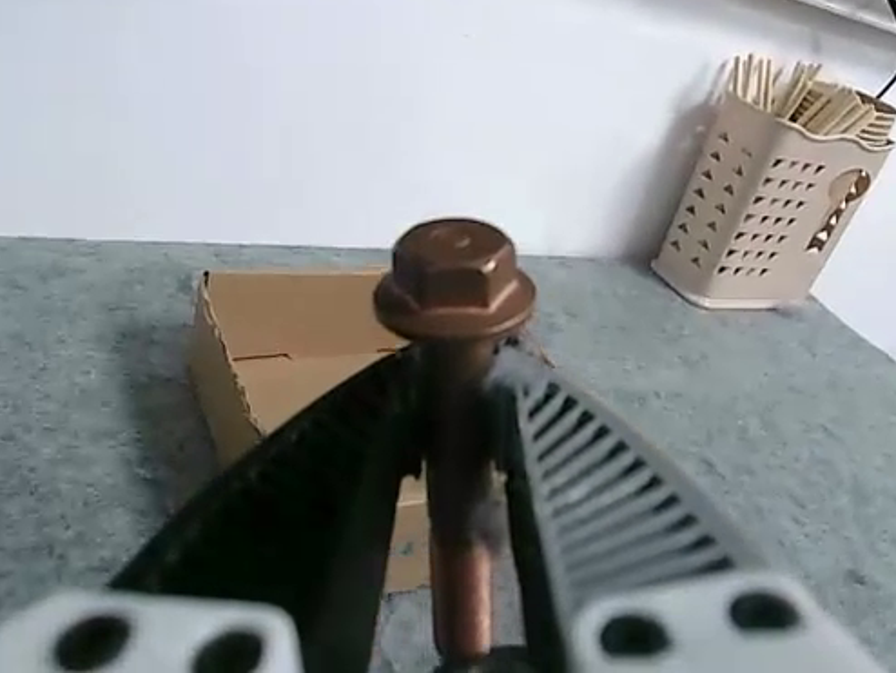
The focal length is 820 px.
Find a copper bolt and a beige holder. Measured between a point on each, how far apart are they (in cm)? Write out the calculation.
Copper bolt: at (456, 292), depth ≈ 10.3 cm
Beige holder: at (775, 193), depth ≈ 59.4 cm
Difference across the image ≈ 22.0 cm
Depth difference = 59.4 - 10.3 = 49.1 cm
Total distance = √(difference across the image² + depth difference²) = √(22.0² + 49.1²) = 53.8 cm
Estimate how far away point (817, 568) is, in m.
0.394
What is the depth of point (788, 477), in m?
0.456
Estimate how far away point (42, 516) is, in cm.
29.1
